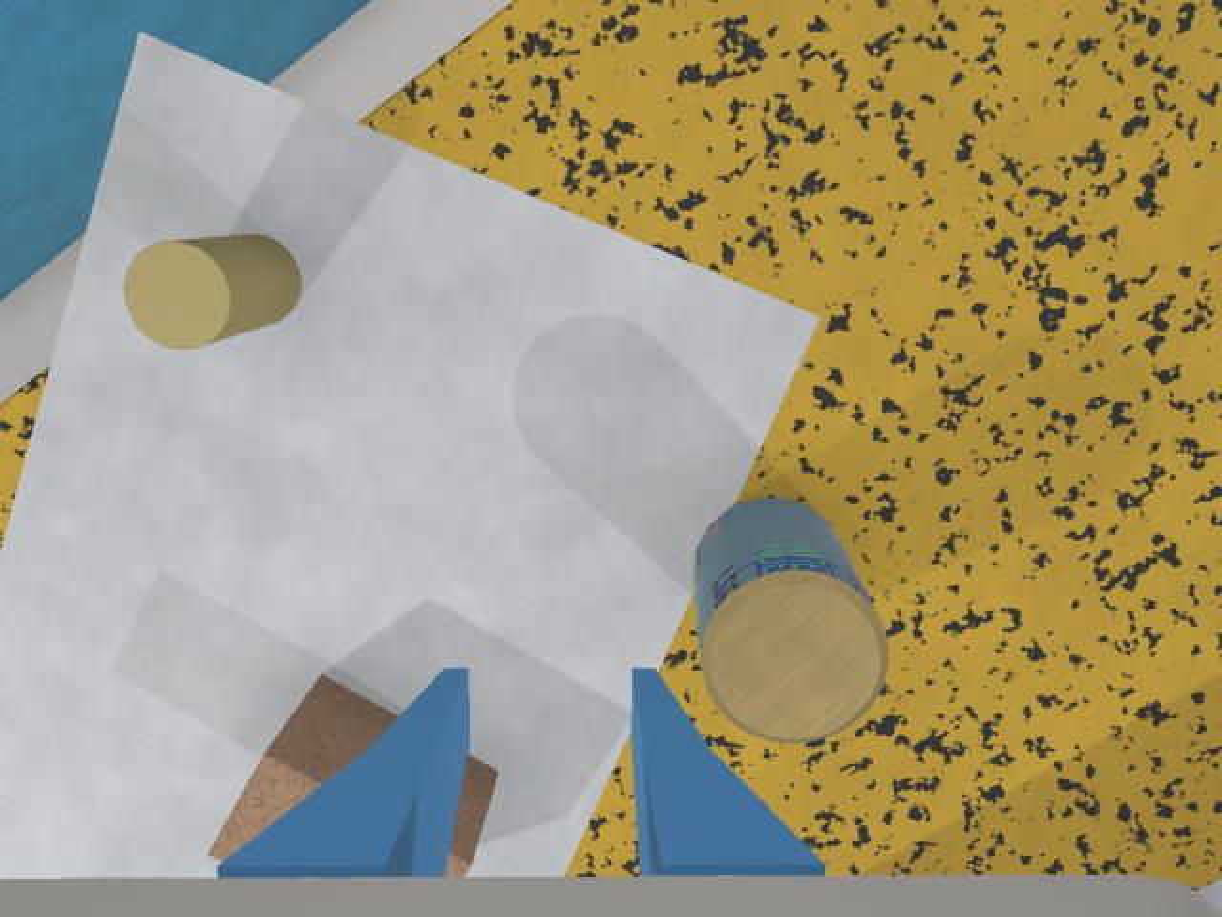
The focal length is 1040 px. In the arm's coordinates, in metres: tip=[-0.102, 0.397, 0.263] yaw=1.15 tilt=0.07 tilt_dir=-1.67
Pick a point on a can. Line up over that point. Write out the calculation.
Can: pixel (785, 623)
Going straight down, the gripper lands at: (629, 356)
Gap right in the picture ≈ 0.065 m
Gap up in the picture ≈ -0.087 m
Picture right, in the arm's axes = (cos(yaw), sin(yaw)) = (cos(1.15), sin(1.15)) = (0.408, 0.913)
Picture up, in the arm's axes = (-sin(yaw), cos(yaw)) = (-0.913, 0.408)
Move = gap right × picture right + gap up × picture up = 0.065 × (0.408, 0.913) + (-0.087) × (-0.913, 0.408) = (0.106, 0.024) m
Target = tip + move = (-0.102, 0.397) + (0.106, 0.024) = (0.004, 0.421) m
Length of the move = √(0.106² + 0.024²) = 0.109 m
Already lined up (within 0.02 m)? 0.109 ≥ 0.02, so no
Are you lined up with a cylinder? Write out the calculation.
Cylinder: pixel (210, 289)
Going straight down, the gripper lands at: (629, 356)
Gap right in the picture ≈ -0.164 m
Gap up in the picture ≈ 0.035 m
Picture right, in the arm's axes = (cos(yaw), sin(yaw)) = (cos(1.15), sin(1.15)) = (0.408, 0.913)
Picture up, in the arm's axes = (-sin(yaw), cos(yaw)) = (-0.913, 0.408)
Move = gap right × picture right + gap up × picture up = -0.164 × (0.408, 0.913) + 0.035 × (-0.913, 0.408) = (-0.099, -0.135) m
Target = tip + move = (-0.102, 0.397) + (-0.099, -0.135) = (-0.201, 0.262) m
Length of the move = √((-0.099)² + (-0.135)²) = 0.167 m
Lined up (within 0.02 m)? 0.167 ≥ 0.02, so no
